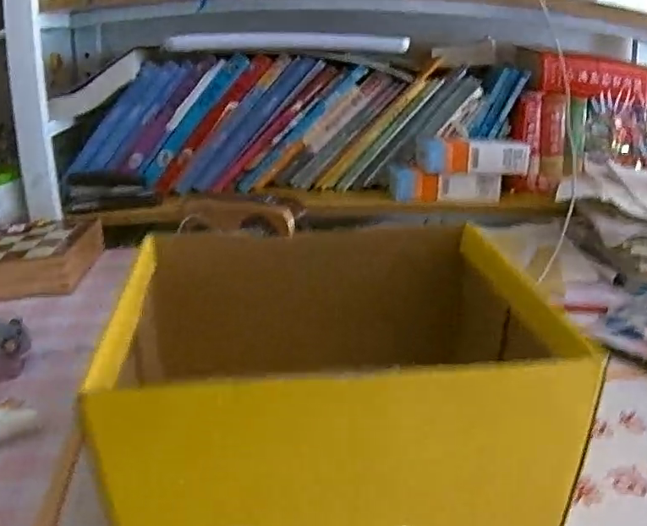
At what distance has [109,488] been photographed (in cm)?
26.1

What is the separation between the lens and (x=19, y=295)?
63.5cm

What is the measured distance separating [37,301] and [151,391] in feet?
1.484

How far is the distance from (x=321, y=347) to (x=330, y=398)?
0.229 meters

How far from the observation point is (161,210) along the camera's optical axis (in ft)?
2.617

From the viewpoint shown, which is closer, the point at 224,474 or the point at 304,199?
the point at 224,474

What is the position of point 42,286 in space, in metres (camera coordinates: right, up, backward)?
(-0.301, -0.015, -0.636)

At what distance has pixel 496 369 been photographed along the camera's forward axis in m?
0.264

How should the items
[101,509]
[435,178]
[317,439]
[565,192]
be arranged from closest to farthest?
[317,439] → [101,509] → [565,192] → [435,178]

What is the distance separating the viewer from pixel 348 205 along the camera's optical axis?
811 mm

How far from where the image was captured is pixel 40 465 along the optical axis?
374mm

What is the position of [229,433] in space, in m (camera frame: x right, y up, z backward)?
(-0.040, -0.071, -0.257)

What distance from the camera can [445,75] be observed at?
2.734 feet

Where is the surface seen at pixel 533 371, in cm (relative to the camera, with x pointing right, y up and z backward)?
(9.3, -4.6, -26.7)

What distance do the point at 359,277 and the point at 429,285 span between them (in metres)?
0.054

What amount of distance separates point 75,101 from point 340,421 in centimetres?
65.2

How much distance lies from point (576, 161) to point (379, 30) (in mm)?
331

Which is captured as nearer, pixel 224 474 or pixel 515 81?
pixel 224 474

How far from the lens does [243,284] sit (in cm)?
46.2

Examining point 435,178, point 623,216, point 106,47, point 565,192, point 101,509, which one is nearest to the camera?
point 101,509

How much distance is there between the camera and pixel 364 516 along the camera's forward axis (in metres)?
0.283

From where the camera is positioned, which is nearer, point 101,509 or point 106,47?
point 101,509

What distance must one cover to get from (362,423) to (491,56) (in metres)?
0.764
